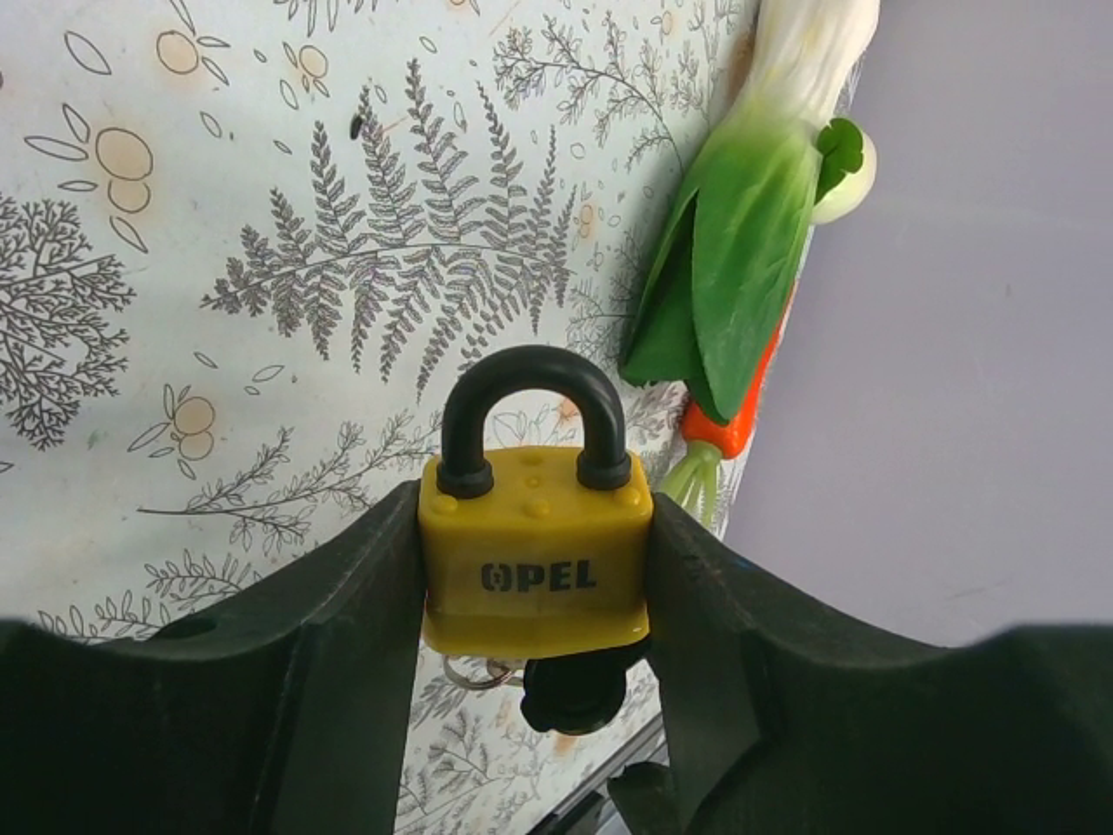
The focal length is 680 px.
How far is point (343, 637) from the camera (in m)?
0.081
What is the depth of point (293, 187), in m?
0.169
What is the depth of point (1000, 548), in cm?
54.3
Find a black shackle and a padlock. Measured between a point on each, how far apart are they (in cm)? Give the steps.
Black shackle: at (508, 373), depth ≈ 11.4 cm
Padlock: at (534, 531), depth ≈ 12.1 cm
Difference across the image ≈ 2.8 cm
Depth difference = 12.1 - 11.4 = 0.7 cm
Straight-line distance = √(difference across the image² + depth difference²) = √(2.8² + 0.7²) = 2.9 cm
